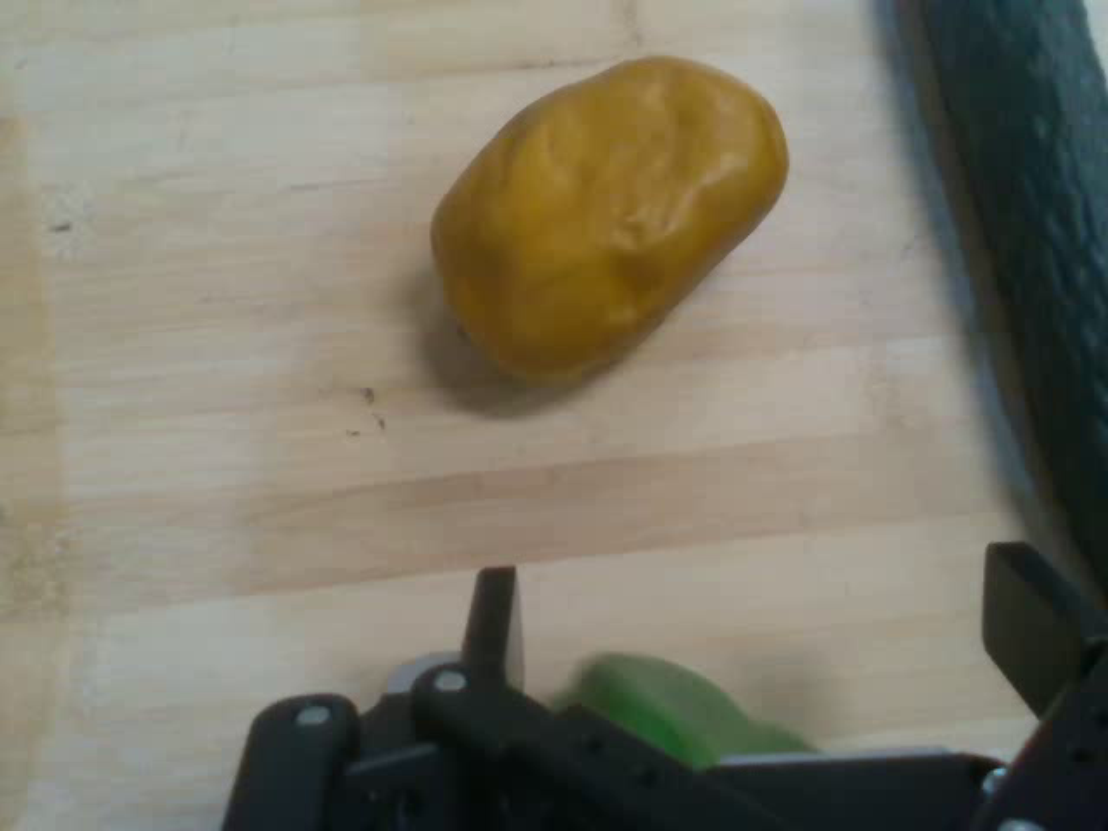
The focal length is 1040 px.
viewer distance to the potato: 23 cm
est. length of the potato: 9 cm
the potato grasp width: 6 cm
